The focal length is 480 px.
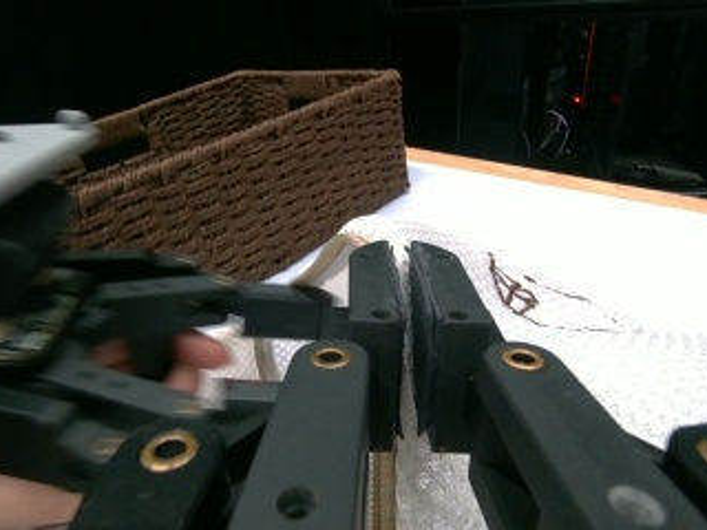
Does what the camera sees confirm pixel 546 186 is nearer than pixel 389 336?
No

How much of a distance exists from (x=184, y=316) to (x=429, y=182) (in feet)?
1.274

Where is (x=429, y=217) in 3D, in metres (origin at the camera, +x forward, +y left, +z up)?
(0.457, -0.073, 0.045)

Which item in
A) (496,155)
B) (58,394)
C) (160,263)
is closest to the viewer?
(58,394)

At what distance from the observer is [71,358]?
0.481 feet

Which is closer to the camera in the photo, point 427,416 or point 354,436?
point 354,436

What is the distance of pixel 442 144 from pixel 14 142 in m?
1.513

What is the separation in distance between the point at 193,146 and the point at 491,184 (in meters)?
0.364

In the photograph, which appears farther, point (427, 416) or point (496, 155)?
point (496, 155)

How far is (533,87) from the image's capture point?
1.738 metres

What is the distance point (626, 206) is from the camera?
425mm

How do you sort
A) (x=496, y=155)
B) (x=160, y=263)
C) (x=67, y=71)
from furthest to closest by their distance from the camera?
1. (x=496, y=155)
2. (x=67, y=71)
3. (x=160, y=263)

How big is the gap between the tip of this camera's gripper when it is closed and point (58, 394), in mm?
100

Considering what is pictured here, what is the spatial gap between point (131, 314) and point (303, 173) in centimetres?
25.1

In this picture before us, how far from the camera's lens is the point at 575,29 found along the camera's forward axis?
1.712 metres

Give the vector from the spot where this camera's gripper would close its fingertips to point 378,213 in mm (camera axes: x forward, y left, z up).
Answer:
(370, -16, 58)

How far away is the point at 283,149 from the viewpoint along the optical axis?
1.265ft

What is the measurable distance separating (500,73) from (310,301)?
1.541 meters

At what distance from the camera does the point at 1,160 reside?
14.1cm

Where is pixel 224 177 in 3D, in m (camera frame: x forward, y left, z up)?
(0.354, 0.095, 0.064)

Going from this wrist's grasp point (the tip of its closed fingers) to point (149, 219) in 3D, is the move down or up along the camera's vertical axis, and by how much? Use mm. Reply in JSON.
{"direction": "up", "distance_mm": 37}

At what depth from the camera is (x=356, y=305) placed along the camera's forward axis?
8.3cm

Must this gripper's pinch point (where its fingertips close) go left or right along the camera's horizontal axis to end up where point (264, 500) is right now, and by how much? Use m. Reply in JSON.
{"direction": "left", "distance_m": 0.018}

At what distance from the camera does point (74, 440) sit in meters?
0.121

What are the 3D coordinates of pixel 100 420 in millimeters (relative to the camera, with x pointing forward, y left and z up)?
(135, 71, -44)

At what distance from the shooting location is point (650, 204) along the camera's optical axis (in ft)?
1.400

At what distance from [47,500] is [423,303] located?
128 millimetres
